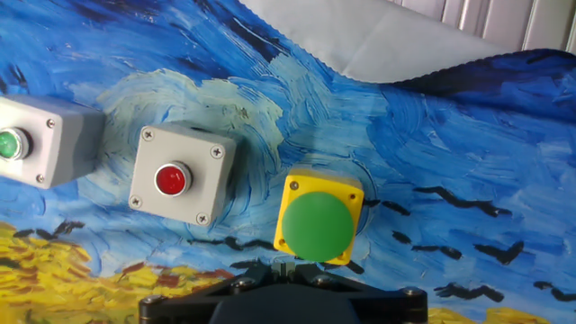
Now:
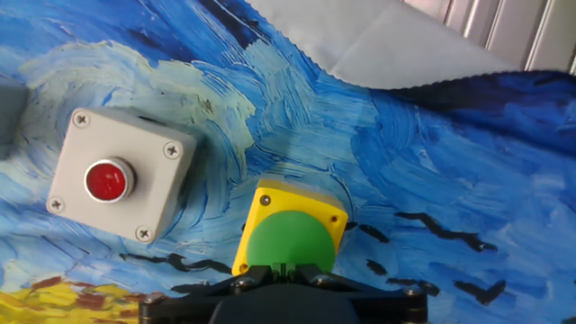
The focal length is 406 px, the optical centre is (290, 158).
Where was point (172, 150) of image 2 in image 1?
[217, 152]
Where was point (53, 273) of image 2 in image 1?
[137, 259]
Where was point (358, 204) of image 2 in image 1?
[379, 184]
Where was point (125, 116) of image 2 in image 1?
[180, 128]
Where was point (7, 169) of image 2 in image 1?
[95, 179]
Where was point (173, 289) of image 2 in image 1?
[232, 266]
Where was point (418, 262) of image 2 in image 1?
[438, 230]
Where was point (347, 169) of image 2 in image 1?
[366, 154]
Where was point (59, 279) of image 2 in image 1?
[143, 264]
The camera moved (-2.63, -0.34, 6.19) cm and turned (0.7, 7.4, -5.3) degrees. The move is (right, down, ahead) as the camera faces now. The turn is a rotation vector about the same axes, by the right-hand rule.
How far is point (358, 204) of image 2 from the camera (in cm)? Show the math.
Same point in image 1: (379, 184)
Lens distortion: small
With the camera's turn undone = (379, 184) rotated by (-0.7, -7.4, 5.3) degrees = (322, 194)
Shift in x = 322 − 358 = -36 px
Pixels from centre = 322 − 290 = 32 px
Depth = (focal length × move right − pixels from centre × move ahead) ÷ shift = (406 × (-2.63) − 32 × 6.19) ÷ (-36) = (-1067.78 − 198.08) ÷ (-36) = -1265.86 ÷ (-36) = 35.2 cm
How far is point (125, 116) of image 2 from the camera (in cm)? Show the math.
Same point in image 1: (180, 128)
Lens distortion: small
With the camera's turn undone = (180, 128) rotated by (-0.7, -7.4, 5.3) degrees = (125, 119)
Shift in y = 119 − 116 = 3 px, too small to triangulate
Depth by eye ≈ 27.7 cm
